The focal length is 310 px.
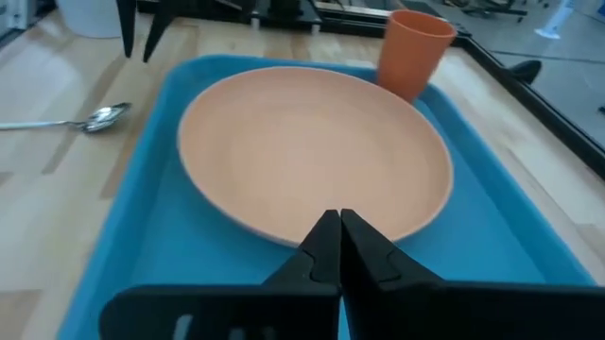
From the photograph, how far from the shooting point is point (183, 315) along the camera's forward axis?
3.6 cm

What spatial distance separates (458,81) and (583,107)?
2.87m

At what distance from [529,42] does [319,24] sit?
4116 mm

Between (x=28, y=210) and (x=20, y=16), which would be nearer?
(x=28, y=210)

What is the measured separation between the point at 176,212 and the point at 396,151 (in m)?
0.24

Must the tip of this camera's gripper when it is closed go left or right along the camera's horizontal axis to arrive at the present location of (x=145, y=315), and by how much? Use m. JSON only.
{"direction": "left", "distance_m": 0.029}

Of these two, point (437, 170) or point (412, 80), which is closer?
point (437, 170)

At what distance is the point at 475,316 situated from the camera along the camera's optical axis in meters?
0.04

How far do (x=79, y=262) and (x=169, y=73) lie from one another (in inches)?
9.42

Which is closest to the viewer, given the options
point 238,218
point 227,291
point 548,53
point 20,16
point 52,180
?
point 227,291

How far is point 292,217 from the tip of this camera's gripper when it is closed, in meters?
0.17

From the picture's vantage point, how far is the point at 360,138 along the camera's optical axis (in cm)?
38.4

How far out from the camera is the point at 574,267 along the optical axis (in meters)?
0.25

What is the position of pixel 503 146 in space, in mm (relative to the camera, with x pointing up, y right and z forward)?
(35, 275, 424)

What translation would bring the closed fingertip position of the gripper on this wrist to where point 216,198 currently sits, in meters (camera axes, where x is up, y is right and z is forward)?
(-0.004, -0.085, 0.147)

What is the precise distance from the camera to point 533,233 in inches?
11.22

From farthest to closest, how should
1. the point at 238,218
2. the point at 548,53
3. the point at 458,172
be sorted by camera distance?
the point at 548,53
the point at 458,172
the point at 238,218

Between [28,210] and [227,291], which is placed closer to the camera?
[227,291]

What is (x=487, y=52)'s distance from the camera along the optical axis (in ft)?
2.04

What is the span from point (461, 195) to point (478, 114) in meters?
0.21

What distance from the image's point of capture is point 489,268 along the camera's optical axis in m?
0.27

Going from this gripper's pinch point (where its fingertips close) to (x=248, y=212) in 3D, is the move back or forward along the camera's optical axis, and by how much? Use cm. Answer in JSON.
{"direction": "forward", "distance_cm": 16.0}

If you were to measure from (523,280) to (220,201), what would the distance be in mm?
271

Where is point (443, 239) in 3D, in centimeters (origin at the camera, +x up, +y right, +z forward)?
(-6.4, 13.2, 29.1)

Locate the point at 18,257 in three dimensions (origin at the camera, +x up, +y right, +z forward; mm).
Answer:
(-65, -216, 230)

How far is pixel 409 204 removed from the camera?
300 millimetres

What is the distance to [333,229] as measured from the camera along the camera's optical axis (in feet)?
0.28
